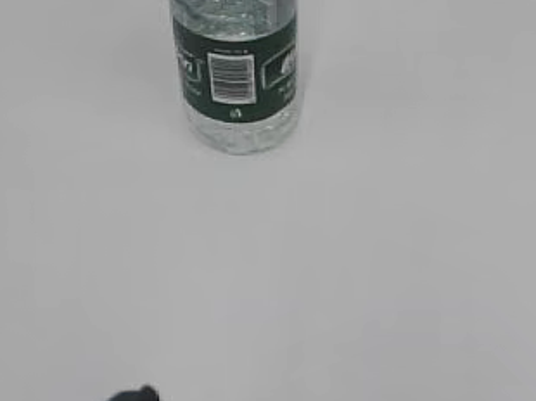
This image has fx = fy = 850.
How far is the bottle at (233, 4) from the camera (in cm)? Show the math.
Real size ≈ 5.8 cm
Opposite edges: (170, 7), (298, 1)
Size in the image = sqrt((298 - 170)^2 + (7 - 1)^2) = 128 px
Depth = focal length * real size / size in the image = 850 * 5.8 / 128 = 38.5 cm
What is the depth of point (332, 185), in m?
0.44
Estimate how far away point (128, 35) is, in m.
0.49
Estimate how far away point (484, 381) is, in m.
0.38
